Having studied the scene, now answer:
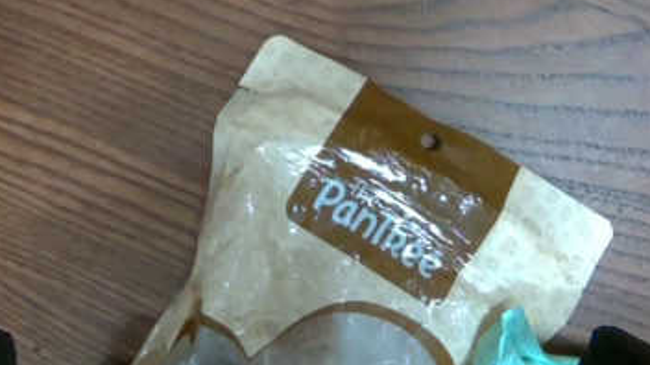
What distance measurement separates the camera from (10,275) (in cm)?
26.3

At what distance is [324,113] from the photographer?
0.228 m

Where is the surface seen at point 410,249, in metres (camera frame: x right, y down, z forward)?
(0.031, 0.025, 0.227)

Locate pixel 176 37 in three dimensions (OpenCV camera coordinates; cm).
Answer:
(-6.4, -6.2, 25.2)

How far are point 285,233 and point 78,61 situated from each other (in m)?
0.123

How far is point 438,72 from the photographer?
0.243 metres

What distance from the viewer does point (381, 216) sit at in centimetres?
22.6

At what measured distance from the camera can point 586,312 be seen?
243 millimetres

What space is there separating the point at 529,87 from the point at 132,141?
16.6cm

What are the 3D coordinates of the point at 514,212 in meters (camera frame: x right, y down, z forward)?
(0.071, 0.011, 0.232)

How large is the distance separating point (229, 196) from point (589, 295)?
145 mm

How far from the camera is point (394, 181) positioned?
0.226m

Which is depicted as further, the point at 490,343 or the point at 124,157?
the point at 124,157

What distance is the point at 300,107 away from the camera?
229 millimetres

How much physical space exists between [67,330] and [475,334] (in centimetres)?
17.2

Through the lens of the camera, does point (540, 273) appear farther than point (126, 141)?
No

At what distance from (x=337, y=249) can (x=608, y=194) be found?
109mm

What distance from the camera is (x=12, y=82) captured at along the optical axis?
259 millimetres

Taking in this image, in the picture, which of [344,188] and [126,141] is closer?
[344,188]

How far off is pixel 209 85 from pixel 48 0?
0.084m

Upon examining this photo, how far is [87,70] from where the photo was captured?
0.256 m
